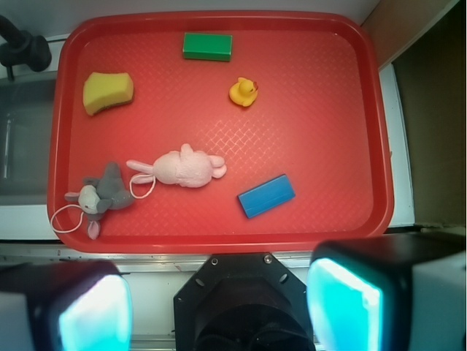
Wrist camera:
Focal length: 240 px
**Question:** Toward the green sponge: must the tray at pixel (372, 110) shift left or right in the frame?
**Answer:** left

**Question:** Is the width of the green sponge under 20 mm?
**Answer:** no

